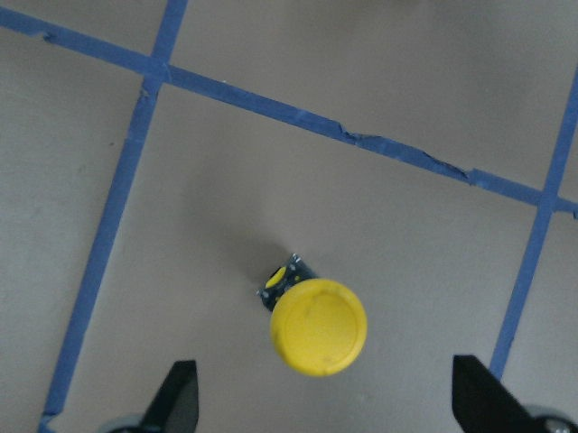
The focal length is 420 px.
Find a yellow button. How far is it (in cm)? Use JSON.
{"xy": [318, 319], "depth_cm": 16.7}
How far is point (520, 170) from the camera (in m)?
0.24
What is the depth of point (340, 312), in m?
0.17
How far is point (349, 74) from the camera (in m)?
0.23
